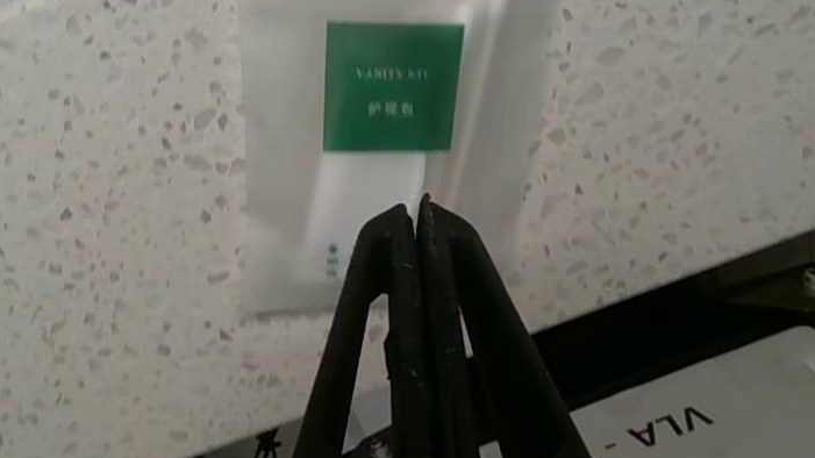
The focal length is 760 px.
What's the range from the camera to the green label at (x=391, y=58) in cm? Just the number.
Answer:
16
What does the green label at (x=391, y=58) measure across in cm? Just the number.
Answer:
3
